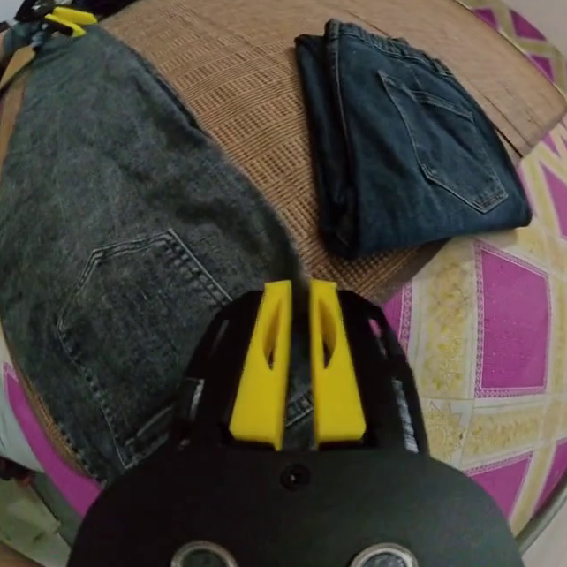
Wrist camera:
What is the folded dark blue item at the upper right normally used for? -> It is a pair of jeans, normally worn to cover the legs.
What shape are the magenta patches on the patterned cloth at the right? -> The magenta patches are roughly four-sided, like squares or diamonds.
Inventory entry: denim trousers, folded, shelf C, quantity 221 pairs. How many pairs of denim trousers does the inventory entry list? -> The inventory entry lists 221 pairs of denim trousers.
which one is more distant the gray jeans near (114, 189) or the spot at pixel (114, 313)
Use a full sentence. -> Of the gray jeans near (114, 189) and the spot at pixel (114, 313), the camera is farther from the gray jeans near (114, 189).
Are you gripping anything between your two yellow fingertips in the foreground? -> No, I don't appear to be gripping anything, as there is just a narrow gap between the yellow fingertips.
